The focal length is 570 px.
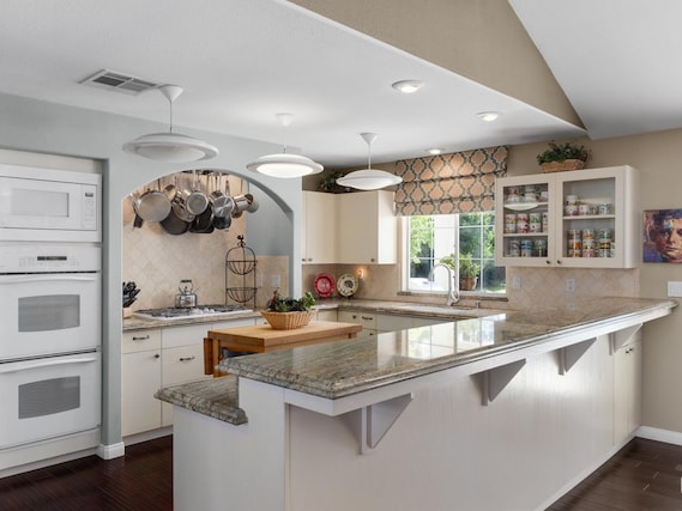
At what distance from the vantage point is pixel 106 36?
2.50 m

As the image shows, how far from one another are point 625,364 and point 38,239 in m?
4.00

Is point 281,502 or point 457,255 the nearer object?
point 281,502

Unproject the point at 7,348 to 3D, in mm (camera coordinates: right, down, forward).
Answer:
(-2002, 562, 3454)

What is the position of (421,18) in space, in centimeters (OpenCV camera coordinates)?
(39, -114, 276)

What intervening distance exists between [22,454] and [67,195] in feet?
5.39

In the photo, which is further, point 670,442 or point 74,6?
point 670,442

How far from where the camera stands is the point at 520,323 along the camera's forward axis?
2730mm

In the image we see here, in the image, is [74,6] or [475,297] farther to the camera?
[475,297]

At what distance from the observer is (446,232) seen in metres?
5.69

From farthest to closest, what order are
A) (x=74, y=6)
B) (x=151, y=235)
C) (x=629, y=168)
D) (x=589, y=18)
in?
1. (x=151, y=235)
2. (x=629, y=168)
3. (x=589, y=18)
4. (x=74, y=6)

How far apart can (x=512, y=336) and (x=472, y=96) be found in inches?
66.2

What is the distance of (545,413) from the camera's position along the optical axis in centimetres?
302

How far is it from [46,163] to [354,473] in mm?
2879

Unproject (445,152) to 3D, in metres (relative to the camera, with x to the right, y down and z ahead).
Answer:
(0.98, -0.97, 5.36)

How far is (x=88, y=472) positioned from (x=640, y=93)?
4.29 metres

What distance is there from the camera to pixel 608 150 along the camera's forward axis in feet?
14.7

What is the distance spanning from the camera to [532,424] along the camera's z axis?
2.91m

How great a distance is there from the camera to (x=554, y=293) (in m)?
4.74

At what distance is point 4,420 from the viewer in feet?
11.3

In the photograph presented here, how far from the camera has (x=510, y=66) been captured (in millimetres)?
3366

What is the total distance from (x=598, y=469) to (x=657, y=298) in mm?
1406

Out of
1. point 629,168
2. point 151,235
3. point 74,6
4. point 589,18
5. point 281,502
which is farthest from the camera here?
point 151,235
